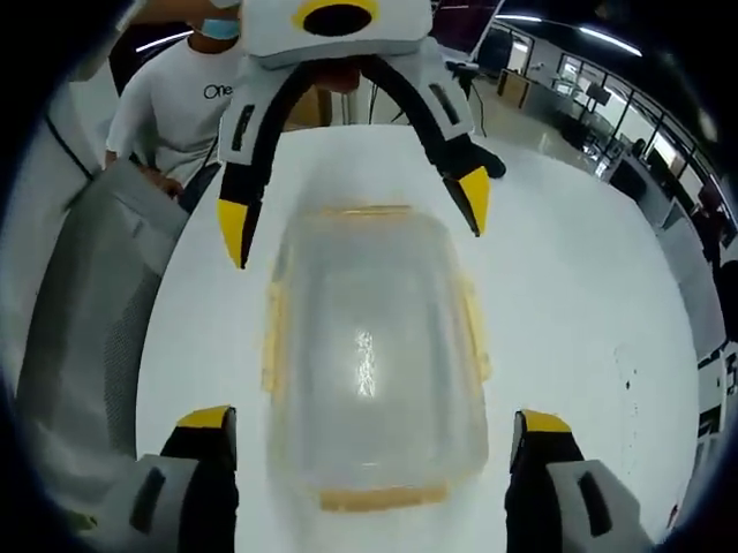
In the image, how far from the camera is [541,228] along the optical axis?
271 millimetres

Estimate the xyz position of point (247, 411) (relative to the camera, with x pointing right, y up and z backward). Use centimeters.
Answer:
(-10.3, -10.0, -16.7)

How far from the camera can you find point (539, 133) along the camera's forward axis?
7.526 feet

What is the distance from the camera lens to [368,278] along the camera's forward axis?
8.96 inches

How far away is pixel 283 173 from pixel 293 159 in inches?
1.60

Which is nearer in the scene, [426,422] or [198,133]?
[426,422]

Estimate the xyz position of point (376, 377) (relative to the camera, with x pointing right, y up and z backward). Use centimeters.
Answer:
(0.5, -6.7, -18.5)

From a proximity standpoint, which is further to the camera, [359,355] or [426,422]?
[359,355]

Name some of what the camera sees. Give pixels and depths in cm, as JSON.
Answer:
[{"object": "white tabletop", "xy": [577, 288], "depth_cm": 22.7}]

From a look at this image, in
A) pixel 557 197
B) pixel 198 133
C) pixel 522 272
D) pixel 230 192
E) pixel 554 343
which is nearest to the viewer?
pixel 230 192

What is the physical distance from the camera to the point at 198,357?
0.18 m

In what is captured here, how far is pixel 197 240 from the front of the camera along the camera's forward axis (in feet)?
0.83

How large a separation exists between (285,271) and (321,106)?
177.9 centimetres

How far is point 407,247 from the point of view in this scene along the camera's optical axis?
246mm

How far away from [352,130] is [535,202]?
0.34 meters

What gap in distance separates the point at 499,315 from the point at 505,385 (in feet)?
0.22

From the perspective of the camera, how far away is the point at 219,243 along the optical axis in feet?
0.82

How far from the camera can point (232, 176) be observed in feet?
0.37
